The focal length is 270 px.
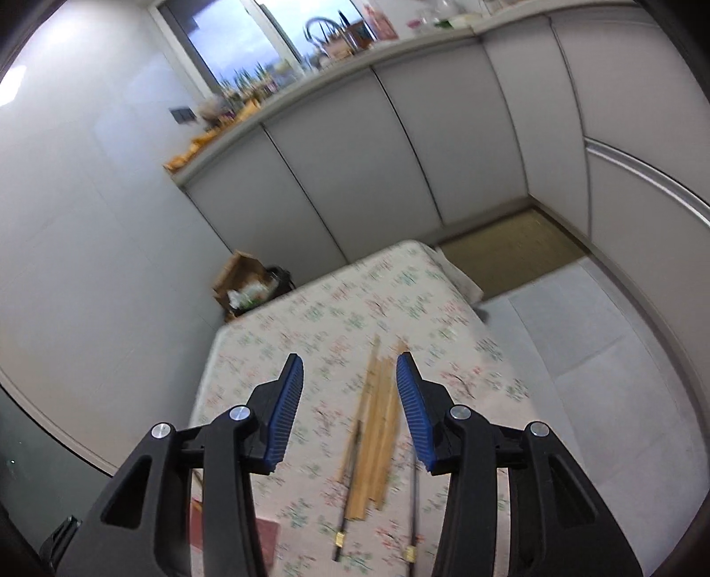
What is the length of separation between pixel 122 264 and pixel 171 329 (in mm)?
241

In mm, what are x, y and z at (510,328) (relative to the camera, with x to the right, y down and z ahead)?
(447, 95, 666)

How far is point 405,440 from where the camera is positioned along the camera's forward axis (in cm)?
29.9

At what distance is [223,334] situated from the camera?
0.694 m

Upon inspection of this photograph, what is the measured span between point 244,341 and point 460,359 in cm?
49.9

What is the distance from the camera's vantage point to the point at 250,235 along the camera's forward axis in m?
1.013

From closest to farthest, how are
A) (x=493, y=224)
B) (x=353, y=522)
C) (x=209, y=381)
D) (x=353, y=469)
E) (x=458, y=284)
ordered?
1. (x=353, y=522)
2. (x=353, y=469)
3. (x=209, y=381)
4. (x=458, y=284)
5. (x=493, y=224)

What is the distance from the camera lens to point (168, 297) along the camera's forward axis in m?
0.695

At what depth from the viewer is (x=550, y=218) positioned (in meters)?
0.847

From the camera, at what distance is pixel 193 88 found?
106.0 cm

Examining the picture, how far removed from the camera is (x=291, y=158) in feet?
2.723

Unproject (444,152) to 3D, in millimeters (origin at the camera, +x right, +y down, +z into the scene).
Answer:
(329, -489, 816)

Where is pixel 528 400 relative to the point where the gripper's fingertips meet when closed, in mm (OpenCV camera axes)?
(211, 89, 127)

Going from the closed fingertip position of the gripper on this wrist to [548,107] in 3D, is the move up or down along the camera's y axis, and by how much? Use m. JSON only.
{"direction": "up", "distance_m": 0.556}

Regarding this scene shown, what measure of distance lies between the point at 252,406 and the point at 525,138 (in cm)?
106.2

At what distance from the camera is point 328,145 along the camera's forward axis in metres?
0.808

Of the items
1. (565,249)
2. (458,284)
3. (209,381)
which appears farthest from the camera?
(565,249)

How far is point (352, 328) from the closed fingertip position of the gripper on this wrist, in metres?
0.361

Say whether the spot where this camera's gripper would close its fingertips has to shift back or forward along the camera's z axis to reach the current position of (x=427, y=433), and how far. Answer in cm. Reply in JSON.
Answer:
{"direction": "back", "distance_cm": 5.7}

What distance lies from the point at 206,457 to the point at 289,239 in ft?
3.354

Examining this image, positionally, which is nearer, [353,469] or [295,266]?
[353,469]

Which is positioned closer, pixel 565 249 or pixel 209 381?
pixel 209 381

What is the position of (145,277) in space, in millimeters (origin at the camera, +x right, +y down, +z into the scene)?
(-591, -49, 629)

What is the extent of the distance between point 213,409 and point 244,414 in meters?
0.529

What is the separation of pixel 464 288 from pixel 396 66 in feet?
2.355

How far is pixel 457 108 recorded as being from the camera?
0.707 meters
